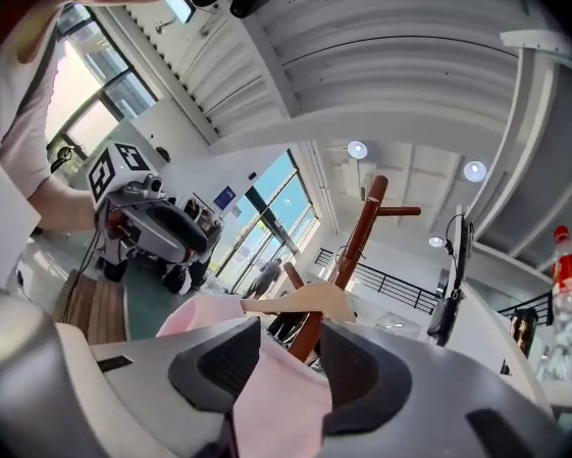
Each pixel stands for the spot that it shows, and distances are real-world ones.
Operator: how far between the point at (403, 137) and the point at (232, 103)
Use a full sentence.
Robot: In the real scene, the point at (403, 137) and the point at (232, 103) are separated by 203 cm, point to point.
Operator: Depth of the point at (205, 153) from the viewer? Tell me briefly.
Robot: The point at (205, 153) sits 242 cm from the camera.
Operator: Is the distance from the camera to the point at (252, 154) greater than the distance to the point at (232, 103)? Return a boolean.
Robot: true
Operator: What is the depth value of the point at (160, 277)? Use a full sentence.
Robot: The estimated depth of the point at (160, 277) from the camera is 242 cm.
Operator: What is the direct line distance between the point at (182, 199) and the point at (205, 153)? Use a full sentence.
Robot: In the real scene, the point at (182, 199) and the point at (205, 153) are separated by 89 cm, point to point.
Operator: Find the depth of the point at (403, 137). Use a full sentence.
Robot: The point at (403, 137) lies at roughly 85 cm from the camera.
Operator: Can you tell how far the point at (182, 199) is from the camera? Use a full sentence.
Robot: Looking through the camera, the point at (182, 199) is about 232 cm away.
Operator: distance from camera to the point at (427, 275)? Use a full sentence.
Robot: Seen from the camera, the point at (427, 275) lies at a depth of 385 cm.
